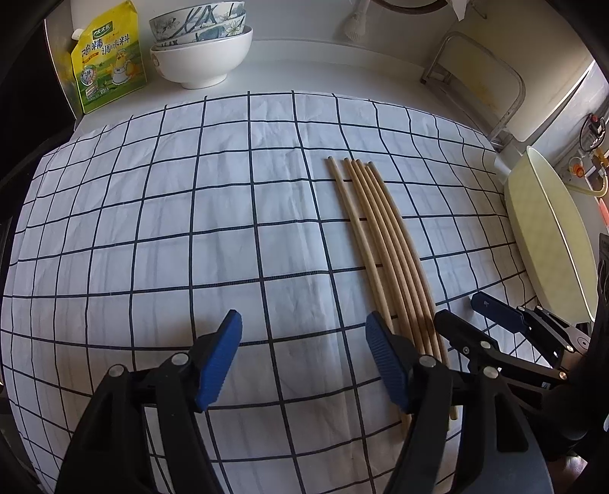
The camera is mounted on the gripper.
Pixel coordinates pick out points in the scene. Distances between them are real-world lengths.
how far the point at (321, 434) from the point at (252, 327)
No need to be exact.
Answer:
81 mm or so.
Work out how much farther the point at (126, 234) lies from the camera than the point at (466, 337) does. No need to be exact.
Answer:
Something like 30 mm.
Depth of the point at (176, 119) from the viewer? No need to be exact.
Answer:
It's roughly 183 mm from the lens.
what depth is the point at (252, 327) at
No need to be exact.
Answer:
133 mm or so.
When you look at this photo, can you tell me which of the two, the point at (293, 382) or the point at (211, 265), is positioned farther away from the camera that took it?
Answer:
My answer is the point at (211, 265).
